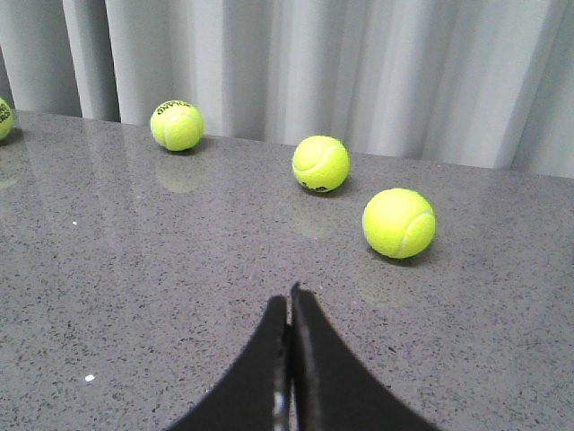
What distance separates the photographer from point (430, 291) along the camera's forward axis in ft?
1.280

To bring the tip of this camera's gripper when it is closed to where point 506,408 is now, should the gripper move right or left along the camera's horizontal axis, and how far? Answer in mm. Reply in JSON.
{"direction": "right", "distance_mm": 144}

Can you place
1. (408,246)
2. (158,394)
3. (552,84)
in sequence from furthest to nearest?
(552,84) → (408,246) → (158,394)

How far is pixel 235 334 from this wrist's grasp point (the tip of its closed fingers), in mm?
231

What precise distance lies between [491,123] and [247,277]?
42.0cm

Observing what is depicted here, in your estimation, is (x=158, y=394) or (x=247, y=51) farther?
(x=247, y=51)

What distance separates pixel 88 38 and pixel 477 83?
1.789 feet

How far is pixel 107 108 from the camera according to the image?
697 millimetres

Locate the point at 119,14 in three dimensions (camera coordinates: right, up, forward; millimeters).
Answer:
(-223, 257, 604)

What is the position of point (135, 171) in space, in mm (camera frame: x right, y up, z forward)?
(-184, 41, 548)

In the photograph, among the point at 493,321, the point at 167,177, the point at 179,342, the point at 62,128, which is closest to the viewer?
the point at 179,342

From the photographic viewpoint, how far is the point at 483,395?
0.303 metres

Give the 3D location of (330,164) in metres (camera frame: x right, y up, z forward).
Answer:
(0.052, 0.045, 0.497)

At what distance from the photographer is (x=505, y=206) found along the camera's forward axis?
1.741 feet

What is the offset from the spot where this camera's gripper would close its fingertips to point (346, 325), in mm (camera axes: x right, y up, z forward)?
(46, -63, 232)

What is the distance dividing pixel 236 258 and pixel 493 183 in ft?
1.210

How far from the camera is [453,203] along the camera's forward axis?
52.9 cm

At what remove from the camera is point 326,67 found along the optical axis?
0.601m

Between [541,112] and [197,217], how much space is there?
1.624 ft

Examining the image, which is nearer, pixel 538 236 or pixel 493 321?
pixel 493 321

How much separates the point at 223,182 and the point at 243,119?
0.523ft

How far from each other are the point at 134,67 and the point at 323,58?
273mm

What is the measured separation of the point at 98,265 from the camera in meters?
0.393

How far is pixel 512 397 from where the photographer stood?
0.303m

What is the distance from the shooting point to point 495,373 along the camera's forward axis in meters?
0.319

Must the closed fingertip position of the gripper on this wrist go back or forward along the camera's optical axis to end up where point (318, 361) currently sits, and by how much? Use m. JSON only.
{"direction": "back", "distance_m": 0.036}

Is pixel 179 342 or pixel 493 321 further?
pixel 493 321
